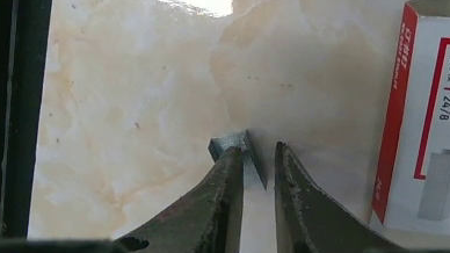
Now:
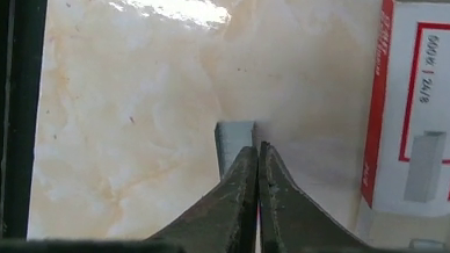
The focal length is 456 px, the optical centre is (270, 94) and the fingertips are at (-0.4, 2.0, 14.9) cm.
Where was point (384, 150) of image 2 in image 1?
[399, 166]
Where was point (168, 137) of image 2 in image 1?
[174, 144]
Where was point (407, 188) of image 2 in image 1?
[421, 206]
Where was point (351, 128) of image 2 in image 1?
[365, 142]
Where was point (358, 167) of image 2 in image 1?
[370, 182]
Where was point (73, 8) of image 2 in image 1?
[79, 10]
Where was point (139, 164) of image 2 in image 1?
[143, 170]
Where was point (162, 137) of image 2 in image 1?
[168, 144]
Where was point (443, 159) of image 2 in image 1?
out of view
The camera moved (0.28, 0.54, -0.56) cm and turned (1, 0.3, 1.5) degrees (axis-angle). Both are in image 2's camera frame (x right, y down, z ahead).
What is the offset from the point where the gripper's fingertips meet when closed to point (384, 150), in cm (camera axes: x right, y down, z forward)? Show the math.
Same point in image 1: (399, 166)
Lens distortion: small
With the camera's turn undone = (399, 166) rotated by (-1, -0.3, -1.5) degrees = (399, 171)
Parallax in y = 171 − 150 = 21 px
Pixels from centre = 171 − 94 = 77 px
Depth = (focal length × move down − pixels from centre × move ahead) / parallax = (456 × 0.54 − 77 × (-0.56)) / 21 = (246.24 − (-43.12)) / 21 = 289.36 / 21 = 13.8 cm
Right of the camera = (x − centre x) × depth / focal length = (384 − 270) × 13.8 / 456 = 3.5 cm
Down from the camera = (y − centre y) × depth / focal length = (150 − 94) × 13.8 / 456 = 1.7 cm
From the fingertips = (right, down, depth) − fingertips = (3.5, 1.7, 13.8) − (-0.4, 2.0, 14.9) = (3.9, -0.3, -1.1) cm
Would closing now pinch that exact spot? maybe
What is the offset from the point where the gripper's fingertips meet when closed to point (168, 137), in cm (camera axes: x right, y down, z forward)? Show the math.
Same point in image 1: (174, 144)
Lens distortion: small
With the camera's turn undone = (174, 144) rotated by (-1, -0.3, -1.5) degrees = (173, 155)
Parallax in y = 155 − 137 = 18 px
Pixels from centre = 155 − 94 = 61 px
Depth = (focal length × move down − pixels from centre × move ahead) / parallax = (456 × 0.54 − 61 × (-0.56)) / 18 = (246.24 − (-34.16)) / 18 = 280.4 / 18 = 15.6 cm
Right of the camera = (x − centre x) × depth / focal length = (168 − 270) × 15.6 / 456 = -3.5 cm
Down from the camera = (y − centre y) × depth / focal length = (137 − 94) × 15.6 / 456 = 1.5 cm
From the fingertips = (right, down, depth) − fingertips = (-3.5, 1.5, 15.6) − (-0.4, 2.0, 14.9) = (-3.1, -0.5, 0.7) cm
Would closing now pinch that exact spot? maybe
